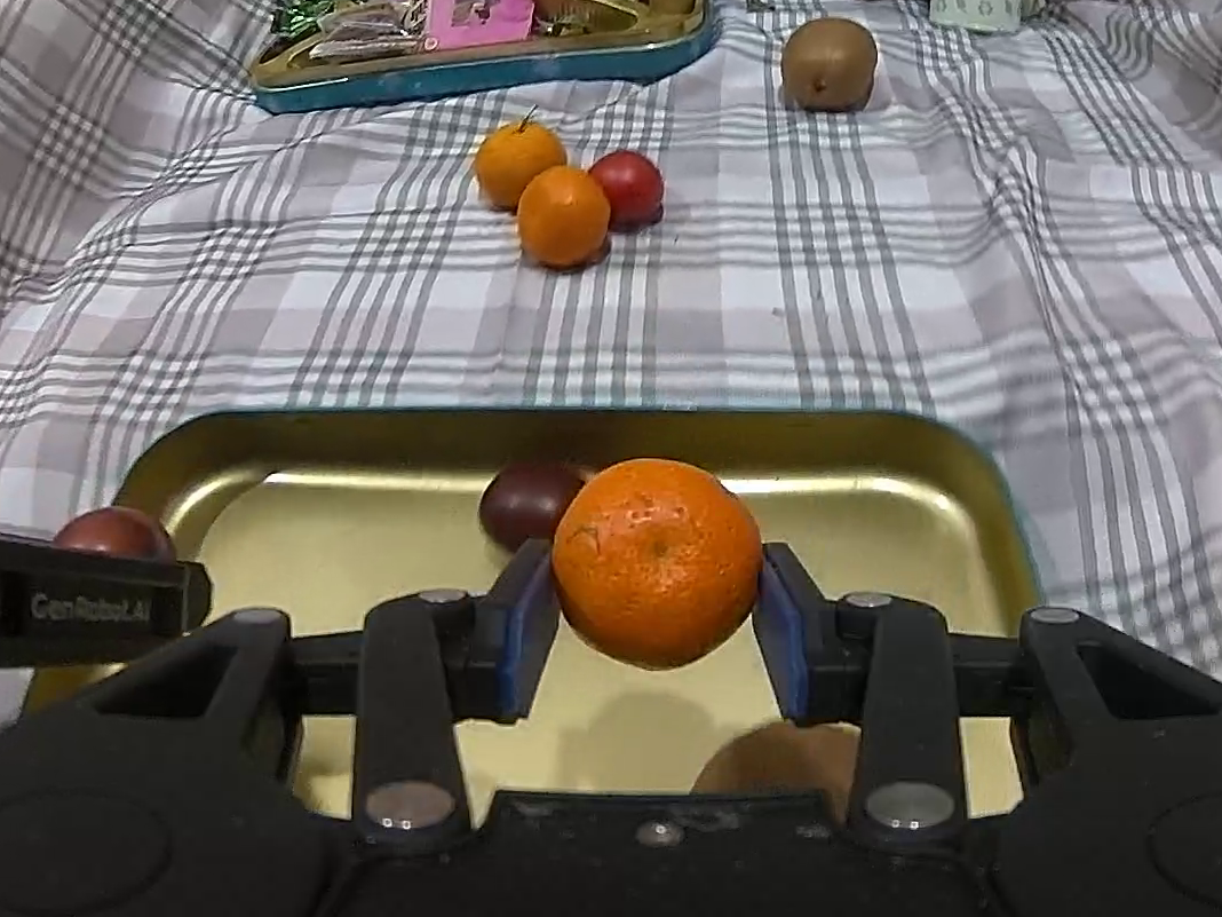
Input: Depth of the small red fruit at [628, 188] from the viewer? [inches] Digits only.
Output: 14.3
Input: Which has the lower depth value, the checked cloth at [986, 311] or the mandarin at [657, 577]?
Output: mandarin
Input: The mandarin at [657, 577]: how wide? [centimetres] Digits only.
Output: 3.1
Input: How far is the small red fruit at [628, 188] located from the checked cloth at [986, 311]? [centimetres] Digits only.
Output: 15.8
